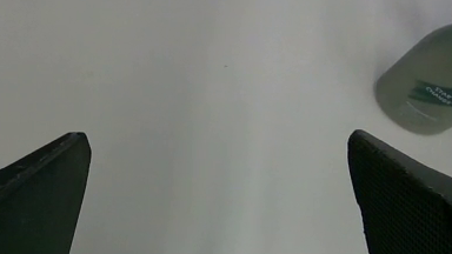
How far left or right of the fingertips is the small printed label @ [426, 92]?
Estimate: 7.5 inches to the right.
Would the gripper still be short of the small printed label @ [426, 92] after advancing 10 inches in the direction it points?
nope
